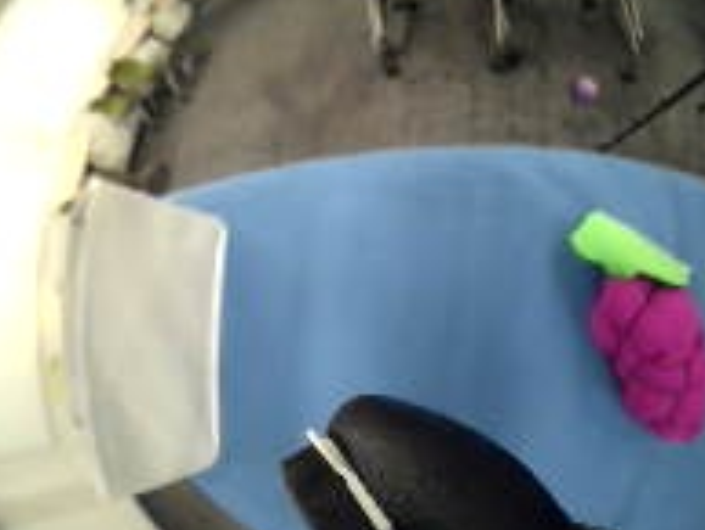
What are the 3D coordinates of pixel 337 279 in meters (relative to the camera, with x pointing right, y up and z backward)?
(-0.013, -0.013, -0.255)

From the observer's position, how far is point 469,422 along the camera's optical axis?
190mm

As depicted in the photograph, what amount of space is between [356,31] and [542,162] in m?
1.52

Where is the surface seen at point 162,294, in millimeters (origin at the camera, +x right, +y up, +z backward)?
(-199, -31, -258)

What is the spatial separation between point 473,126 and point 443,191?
898 mm

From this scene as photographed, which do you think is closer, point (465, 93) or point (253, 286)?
point (253, 286)

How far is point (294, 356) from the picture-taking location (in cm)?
26.9

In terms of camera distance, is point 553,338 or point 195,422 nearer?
point 553,338

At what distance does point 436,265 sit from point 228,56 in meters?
2.35

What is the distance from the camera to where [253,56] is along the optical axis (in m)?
1.53

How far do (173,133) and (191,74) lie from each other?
1.941 feet

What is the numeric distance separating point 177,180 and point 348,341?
200.6 centimetres

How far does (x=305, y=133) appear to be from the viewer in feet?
4.07

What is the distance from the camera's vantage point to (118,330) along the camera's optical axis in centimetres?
21.5

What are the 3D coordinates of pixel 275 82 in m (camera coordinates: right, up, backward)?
(-0.410, 1.040, -1.388)

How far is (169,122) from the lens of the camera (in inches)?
75.29

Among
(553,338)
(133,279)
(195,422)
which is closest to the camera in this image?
(553,338)

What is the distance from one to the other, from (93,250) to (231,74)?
2005 millimetres

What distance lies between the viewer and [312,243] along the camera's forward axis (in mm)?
272

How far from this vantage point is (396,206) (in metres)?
0.23

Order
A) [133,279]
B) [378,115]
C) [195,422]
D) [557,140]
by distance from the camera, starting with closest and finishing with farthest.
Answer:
[133,279] → [195,422] → [557,140] → [378,115]

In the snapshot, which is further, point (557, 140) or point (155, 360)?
point (557, 140)

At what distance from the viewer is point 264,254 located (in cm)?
30.0
